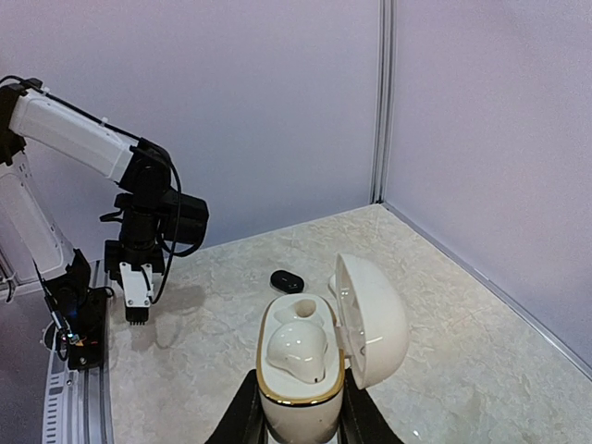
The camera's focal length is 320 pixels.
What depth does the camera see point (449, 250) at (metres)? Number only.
0.669

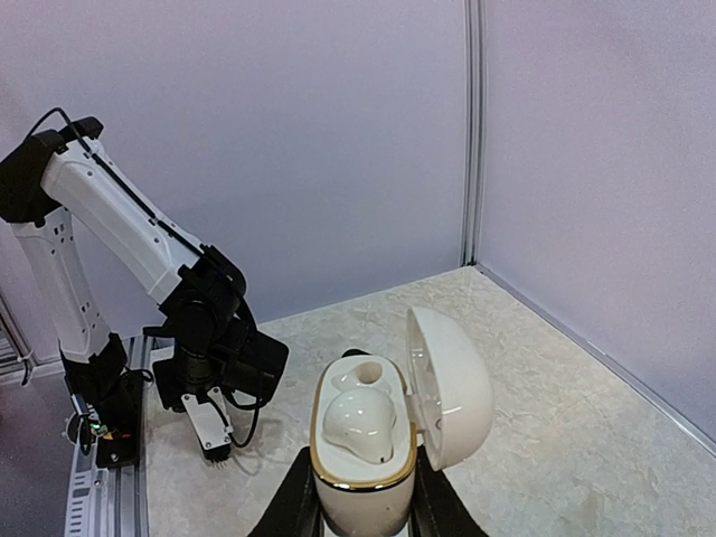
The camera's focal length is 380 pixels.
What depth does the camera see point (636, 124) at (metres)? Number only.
0.423

